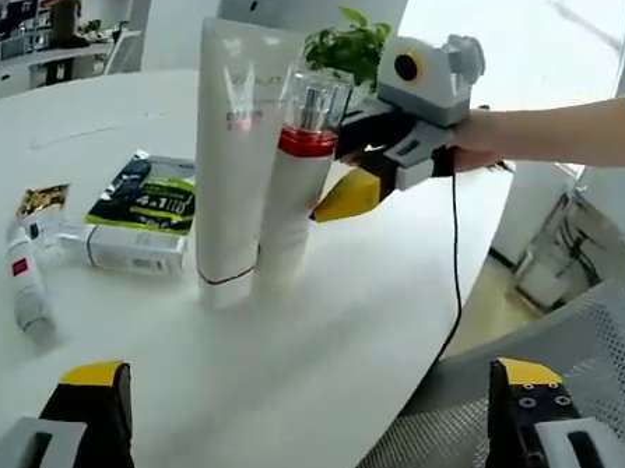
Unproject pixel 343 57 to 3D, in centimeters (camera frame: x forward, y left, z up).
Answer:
(78.8, -9.5, 53.9)

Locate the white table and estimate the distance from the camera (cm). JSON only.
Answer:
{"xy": [318, 344], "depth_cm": 21.0}

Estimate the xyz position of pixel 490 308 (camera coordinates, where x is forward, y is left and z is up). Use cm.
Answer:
(154.5, -109.3, -45.7)

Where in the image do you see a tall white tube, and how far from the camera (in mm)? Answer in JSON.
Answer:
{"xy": [230, 154], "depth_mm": 139}

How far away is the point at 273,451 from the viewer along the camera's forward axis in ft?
0.45

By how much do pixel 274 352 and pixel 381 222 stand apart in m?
0.24

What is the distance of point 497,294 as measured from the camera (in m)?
1.68

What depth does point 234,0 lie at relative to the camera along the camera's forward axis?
264.3cm

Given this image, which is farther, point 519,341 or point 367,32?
point 367,32

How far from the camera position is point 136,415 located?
0.13 metres

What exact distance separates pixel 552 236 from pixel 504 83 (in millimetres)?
1167

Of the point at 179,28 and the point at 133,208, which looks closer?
the point at 133,208

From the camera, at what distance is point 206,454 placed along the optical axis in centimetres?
12.5

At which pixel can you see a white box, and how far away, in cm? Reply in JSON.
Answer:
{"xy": [130, 249], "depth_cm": 19.8}

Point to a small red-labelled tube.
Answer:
(24, 285)

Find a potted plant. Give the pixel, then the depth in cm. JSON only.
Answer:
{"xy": [350, 37], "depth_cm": 77.0}

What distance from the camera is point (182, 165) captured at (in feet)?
1.17

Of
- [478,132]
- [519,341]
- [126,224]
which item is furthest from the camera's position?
[126,224]

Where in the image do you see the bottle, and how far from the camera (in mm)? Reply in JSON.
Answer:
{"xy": [295, 185], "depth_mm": 183}

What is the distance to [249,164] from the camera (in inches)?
5.96

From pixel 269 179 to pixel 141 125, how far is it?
0.43 meters

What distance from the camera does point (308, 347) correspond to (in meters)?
0.21

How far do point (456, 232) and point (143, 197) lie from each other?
420mm
